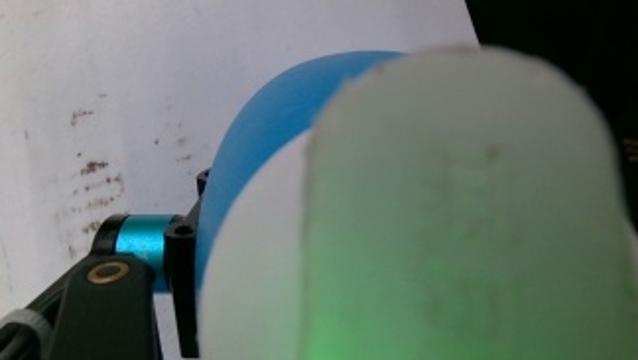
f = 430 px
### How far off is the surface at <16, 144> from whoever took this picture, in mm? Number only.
254

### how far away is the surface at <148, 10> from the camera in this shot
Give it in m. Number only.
0.263

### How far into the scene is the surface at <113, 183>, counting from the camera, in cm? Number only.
24.8

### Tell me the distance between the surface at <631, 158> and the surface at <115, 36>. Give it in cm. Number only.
35.4

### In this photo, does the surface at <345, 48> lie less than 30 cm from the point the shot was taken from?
Yes

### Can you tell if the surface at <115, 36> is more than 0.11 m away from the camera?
Yes

